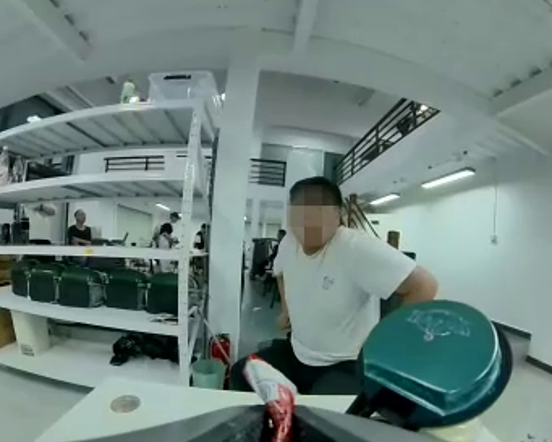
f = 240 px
1. Say the depth of point (499, 188). [m] Digits only.
3.02
2. Say the depth of the teal lid at pixel (433, 357). [m] Digits only.
0.10
3. Say the depth of point (442, 366). [m] Digits only.
0.09
4. Say the depth of point (70, 311). [m] Digits only.
1.20
5. Say the depth of point (122, 397). [m] Digits only.
0.35
6. Say the depth of point (424, 119). [m] Digits only.
3.43
7. Measure how far the teal lid at pixel (433, 357) and point (499, 188) are from each other. [m] Digits only.
4.46
